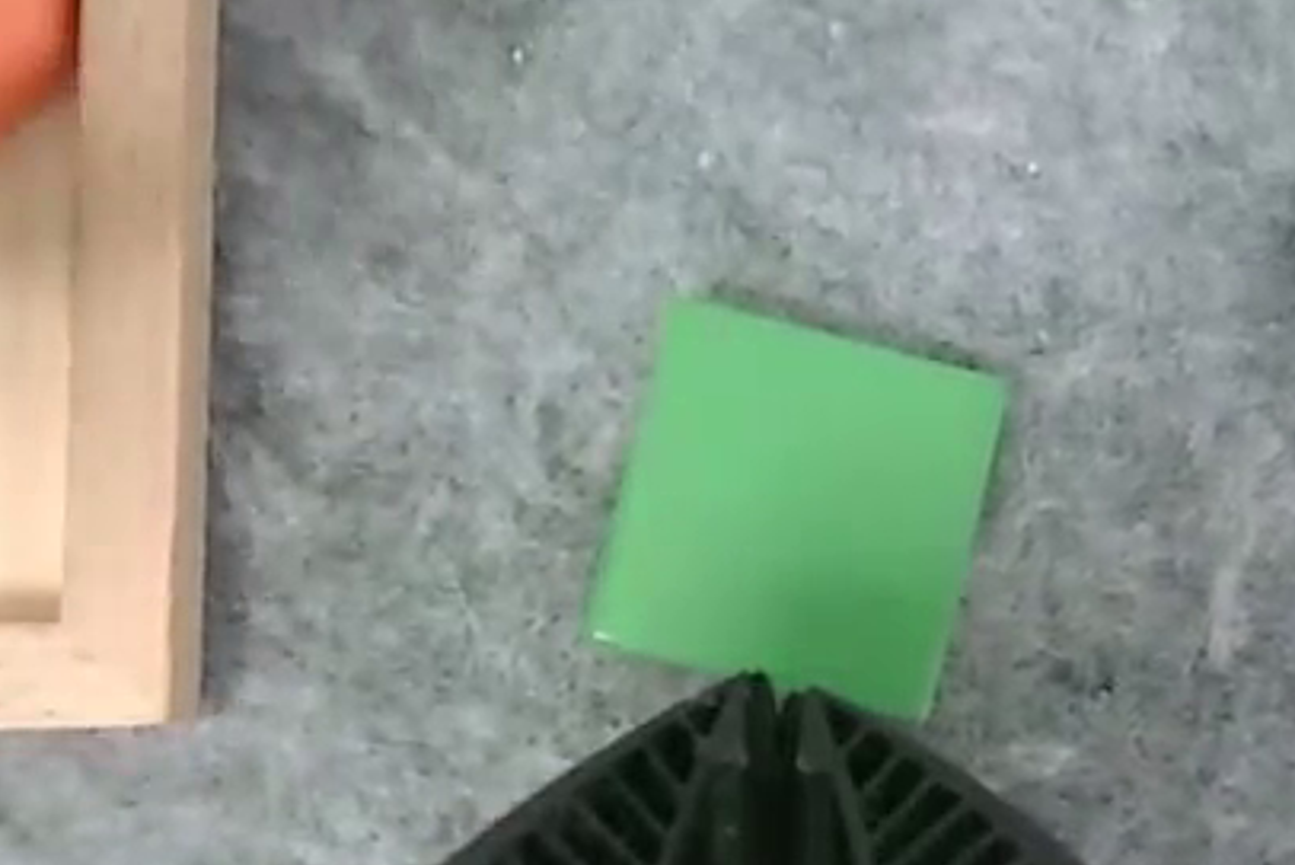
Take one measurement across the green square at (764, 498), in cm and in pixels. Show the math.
Actual size ≈ 3.6 cm
Opposite edges: (626, 462), (971, 553)
Size in pixels = √((971 − 626)² + (553 − 462)²) = 357 px
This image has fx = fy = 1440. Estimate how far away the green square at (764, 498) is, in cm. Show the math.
Distance from the camera = focal length × actual size ÷ size in pixels = 1440 × 3.6 ÷ 357 = 14.5 cm
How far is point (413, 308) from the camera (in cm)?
14.4
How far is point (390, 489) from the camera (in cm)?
14.3
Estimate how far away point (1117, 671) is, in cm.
15.3
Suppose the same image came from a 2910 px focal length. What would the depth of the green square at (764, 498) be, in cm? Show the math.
Distance from the camera = focal length × actual size ÷ size in pixels = 2910 × 3.6 ÷ 357 = 29.3 cm
